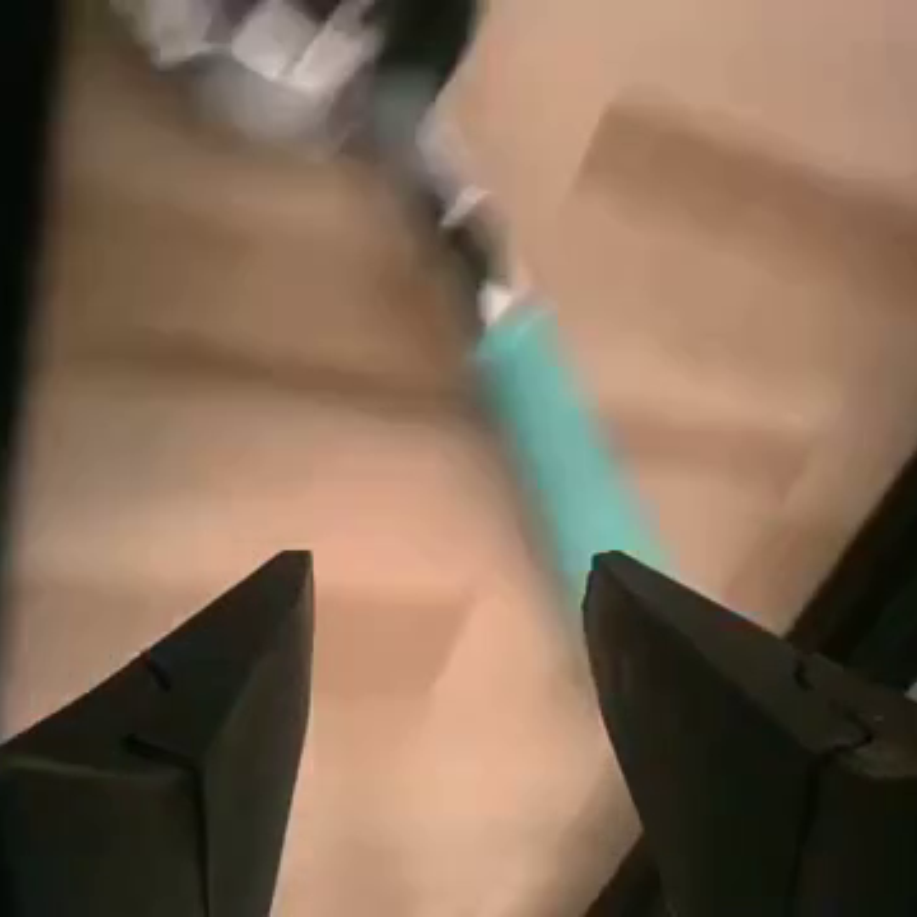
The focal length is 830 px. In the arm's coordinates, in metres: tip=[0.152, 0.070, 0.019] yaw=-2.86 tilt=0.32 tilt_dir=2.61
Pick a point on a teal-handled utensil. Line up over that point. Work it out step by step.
Teal-handled utensil: pixel (561, 485)
Going straight down, the gripper lands at: (415, 468)
Offset right in the image ≈ 0.023 m
Offset up in the image ≈ -0.004 m
Image right, in the arm's axes = (cos(yaw), sin(yaw)) = (cos(-2.86), sin(-2.86)) = (-0.961, -0.278)
Image up, in the arm's axes = (-sin(yaw), cos(yaw)) = (0.278, -0.961)
Move = offset right * image right + offset up * image up = 0.023 * (-0.961, -0.278) + (-0.004) * (0.278, -0.961) = (-0.023, -0.003) m
Goal = tip + move = (0.152, 0.070) + (-0.023, -0.003) = (0.129, 0.067) m
Distance to move = sqrt((-0.023)^2 + (-0.003)^2) = 0.023 m
Lined up before the move (within 0.02 m)? 0.023 >= 0.02, so no
